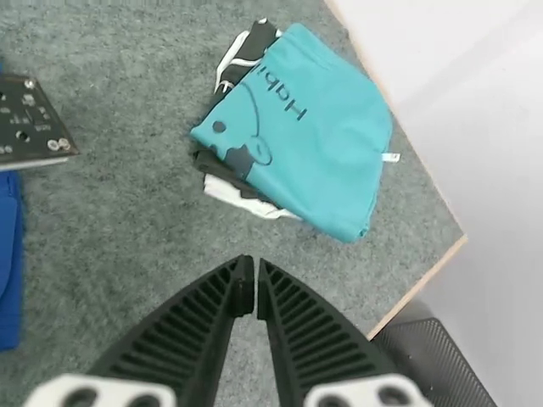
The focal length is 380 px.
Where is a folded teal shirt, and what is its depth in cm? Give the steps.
Position in the image: (314, 144)
Opposite edges: (245, 77), (378, 190)
Apparent size = sqrt((378 - 245)^2 + (190 - 77)^2) = 175 px
True size ≈ 14.3 cm
Distance = focal length * true size / apparent size = 380 * 14.3 / 175 = 31.1 cm
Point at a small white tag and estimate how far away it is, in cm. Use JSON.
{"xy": [390, 158], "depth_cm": 32.3}
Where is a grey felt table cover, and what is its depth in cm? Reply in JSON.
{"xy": [128, 220], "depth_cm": 26.8}
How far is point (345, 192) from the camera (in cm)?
30.4
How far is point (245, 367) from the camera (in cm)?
27.4
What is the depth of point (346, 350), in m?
0.09
